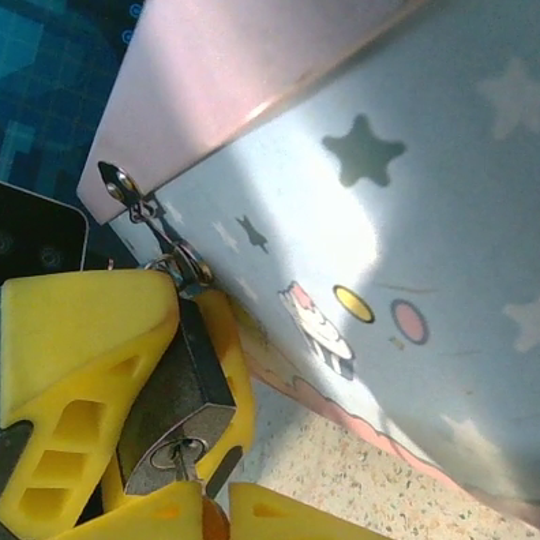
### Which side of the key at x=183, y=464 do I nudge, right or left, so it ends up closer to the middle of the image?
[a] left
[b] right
a

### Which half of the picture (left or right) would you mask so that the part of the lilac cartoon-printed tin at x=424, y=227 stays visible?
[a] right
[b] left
b

